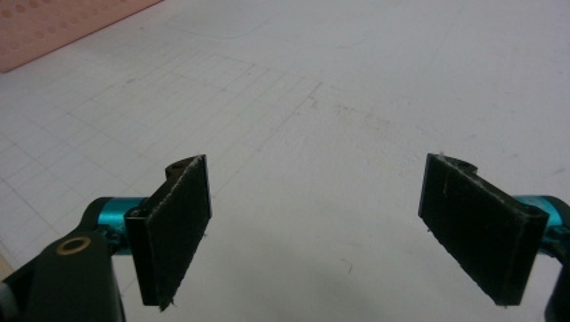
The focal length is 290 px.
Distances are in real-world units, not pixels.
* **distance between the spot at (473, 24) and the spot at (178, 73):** 0.314 m.
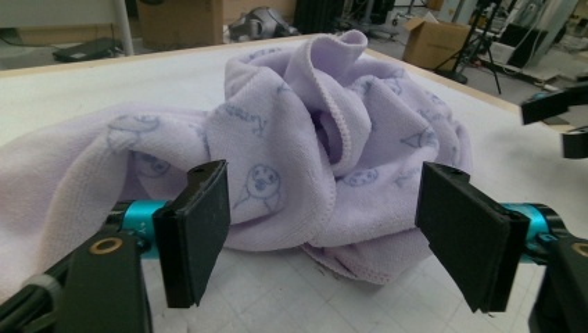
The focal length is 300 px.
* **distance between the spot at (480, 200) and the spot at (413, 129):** 0.100 m.
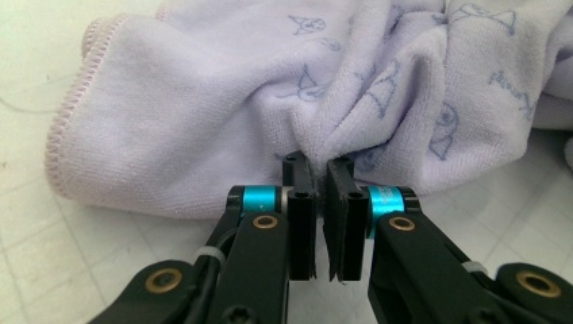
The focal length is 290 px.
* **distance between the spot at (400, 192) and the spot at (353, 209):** 0.017 m.
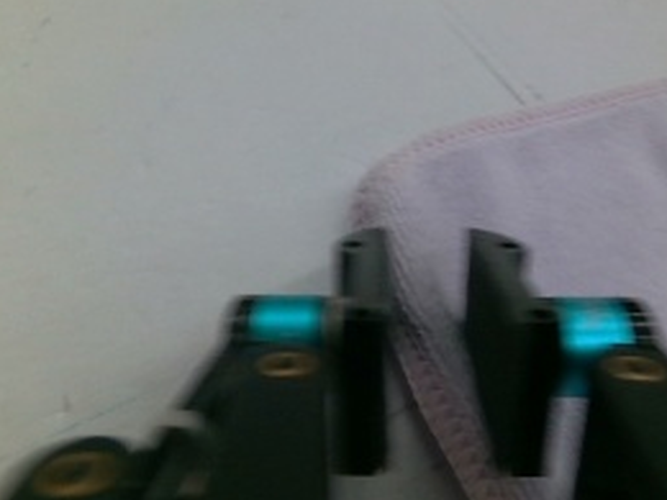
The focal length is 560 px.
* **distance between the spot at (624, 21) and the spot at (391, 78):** 0.078 m.
